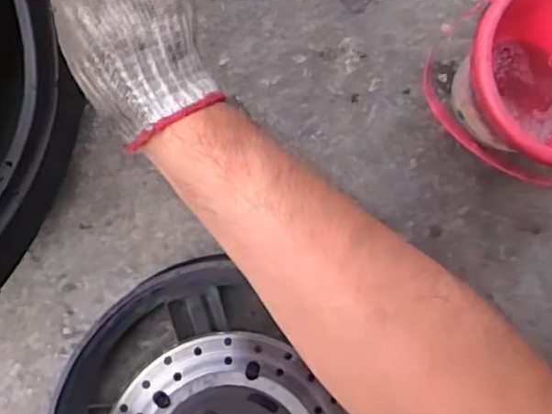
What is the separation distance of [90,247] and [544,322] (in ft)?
1.33

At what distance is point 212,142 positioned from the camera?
0.28 m

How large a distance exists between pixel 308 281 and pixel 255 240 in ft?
0.10

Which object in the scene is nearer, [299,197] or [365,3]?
[299,197]

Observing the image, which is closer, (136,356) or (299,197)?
(299,197)

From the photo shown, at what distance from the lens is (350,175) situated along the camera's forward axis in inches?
22.43

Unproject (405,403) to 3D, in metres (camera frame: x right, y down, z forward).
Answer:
(0.056, 0.084, 0.291)

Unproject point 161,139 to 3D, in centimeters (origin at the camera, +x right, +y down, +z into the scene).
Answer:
(-5.3, -3.1, 28.3)

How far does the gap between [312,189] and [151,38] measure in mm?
98

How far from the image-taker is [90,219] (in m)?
0.55

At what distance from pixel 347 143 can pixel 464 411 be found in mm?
328

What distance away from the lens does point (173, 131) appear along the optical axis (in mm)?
279

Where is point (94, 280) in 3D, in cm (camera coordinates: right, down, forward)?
(-15.9, 6.2, 55.5)

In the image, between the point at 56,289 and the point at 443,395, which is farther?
the point at 56,289

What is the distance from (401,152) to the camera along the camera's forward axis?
0.58 m

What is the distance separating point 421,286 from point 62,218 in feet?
1.20

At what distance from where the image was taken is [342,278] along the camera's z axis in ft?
0.93

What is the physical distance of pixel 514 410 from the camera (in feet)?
0.90

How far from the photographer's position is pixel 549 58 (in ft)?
1.87

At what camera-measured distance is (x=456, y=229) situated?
0.57 m

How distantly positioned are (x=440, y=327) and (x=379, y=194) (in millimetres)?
304
